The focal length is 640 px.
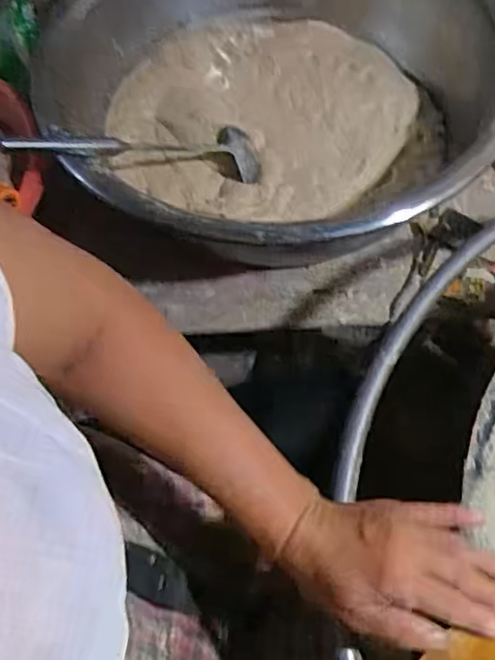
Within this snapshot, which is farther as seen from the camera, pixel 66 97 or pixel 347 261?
pixel 66 97

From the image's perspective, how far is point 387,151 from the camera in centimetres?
87.8

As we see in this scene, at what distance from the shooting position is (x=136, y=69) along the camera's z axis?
0.964m

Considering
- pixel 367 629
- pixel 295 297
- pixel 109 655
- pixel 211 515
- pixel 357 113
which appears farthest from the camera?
pixel 357 113

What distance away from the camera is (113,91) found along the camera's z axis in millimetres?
920

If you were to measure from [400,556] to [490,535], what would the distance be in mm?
87

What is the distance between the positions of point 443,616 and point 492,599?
0.036 m

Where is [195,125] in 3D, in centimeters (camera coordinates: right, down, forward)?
(-7.2, -28.3, 88.2)

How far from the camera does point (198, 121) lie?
0.879 metres

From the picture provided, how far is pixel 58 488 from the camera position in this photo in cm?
28.9

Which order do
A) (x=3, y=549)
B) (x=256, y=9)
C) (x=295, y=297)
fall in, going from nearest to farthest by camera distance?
(x=3, y=549) < (x=295, y=297) < (x=256, y=9)

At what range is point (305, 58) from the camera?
3.174ft

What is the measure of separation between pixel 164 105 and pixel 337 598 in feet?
2.317

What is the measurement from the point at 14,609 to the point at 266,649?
1.359 ft

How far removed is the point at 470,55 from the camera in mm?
927

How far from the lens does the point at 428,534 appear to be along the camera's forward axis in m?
0.437

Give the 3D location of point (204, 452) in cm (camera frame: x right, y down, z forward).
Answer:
(-2.8, 7.9, 42.4)

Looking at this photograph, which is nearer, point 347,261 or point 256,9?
point 347,261

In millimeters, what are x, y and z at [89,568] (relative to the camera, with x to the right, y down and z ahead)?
(-69, 104, 291)

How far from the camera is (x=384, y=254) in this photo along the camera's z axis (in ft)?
2.736

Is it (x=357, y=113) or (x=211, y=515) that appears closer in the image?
(x=211, y=515)

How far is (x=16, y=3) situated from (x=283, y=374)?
63.8 centimetres

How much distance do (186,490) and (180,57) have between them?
0.667m
